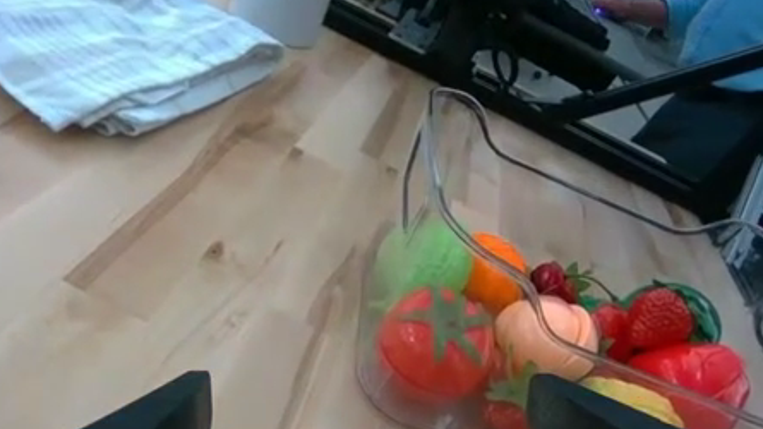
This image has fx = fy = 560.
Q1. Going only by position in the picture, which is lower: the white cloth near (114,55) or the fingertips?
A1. the fingertips

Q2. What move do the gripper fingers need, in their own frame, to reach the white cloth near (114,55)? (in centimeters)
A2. 14.1 centimetres to the left, 8.1 centimetres up and 27.8 centimetres forward

